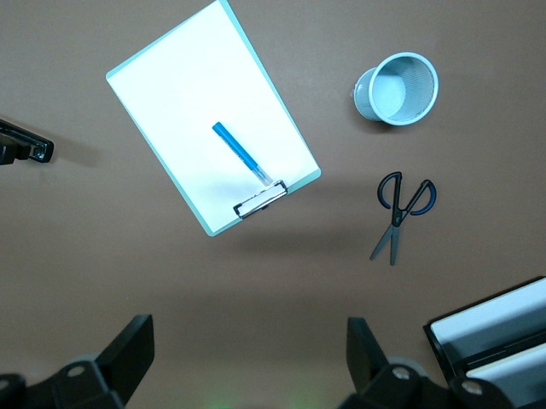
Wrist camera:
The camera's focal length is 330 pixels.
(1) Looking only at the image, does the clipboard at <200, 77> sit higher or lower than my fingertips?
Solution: higher
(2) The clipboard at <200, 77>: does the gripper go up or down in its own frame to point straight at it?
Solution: up
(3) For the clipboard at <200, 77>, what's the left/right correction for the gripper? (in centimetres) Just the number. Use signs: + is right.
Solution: -10.3
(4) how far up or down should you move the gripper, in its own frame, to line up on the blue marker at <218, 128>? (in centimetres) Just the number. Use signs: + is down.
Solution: -14.0
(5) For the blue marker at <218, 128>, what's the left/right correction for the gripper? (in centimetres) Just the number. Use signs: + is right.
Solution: -7.4
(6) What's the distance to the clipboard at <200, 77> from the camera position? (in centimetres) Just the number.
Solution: 51.3
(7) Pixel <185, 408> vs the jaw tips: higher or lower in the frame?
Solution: lower
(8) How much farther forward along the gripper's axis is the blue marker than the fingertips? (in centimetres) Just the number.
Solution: 37.5
